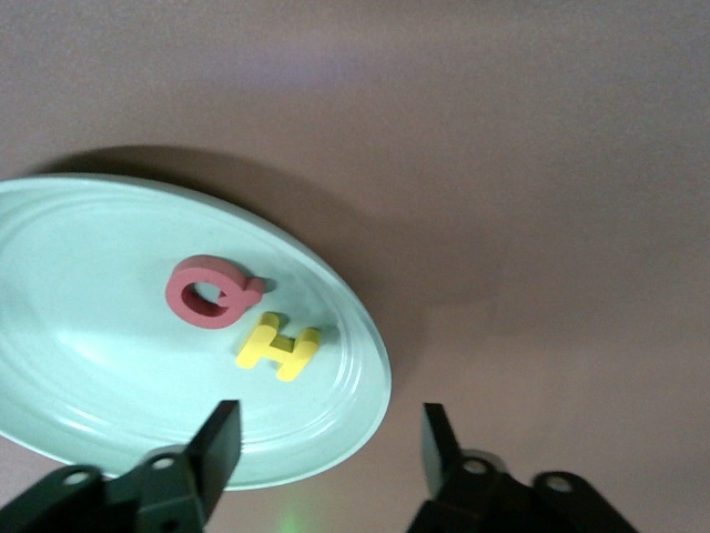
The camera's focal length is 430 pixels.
Relative to the gripper, the pale mint green round plate seen at column 67, row 334 is on the left.
